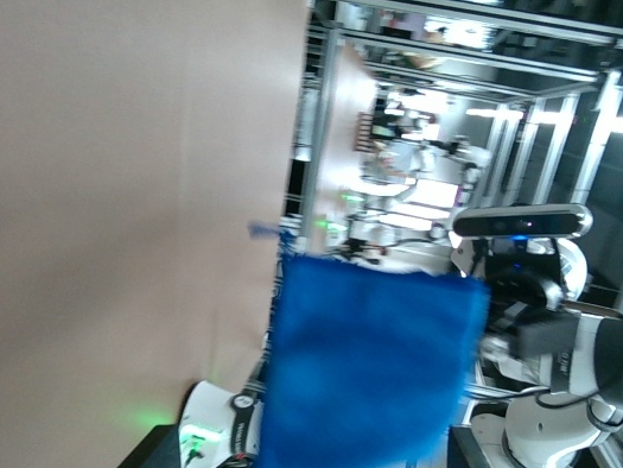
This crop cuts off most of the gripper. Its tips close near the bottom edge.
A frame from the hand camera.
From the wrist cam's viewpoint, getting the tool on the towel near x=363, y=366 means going up.
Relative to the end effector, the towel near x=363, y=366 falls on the right.
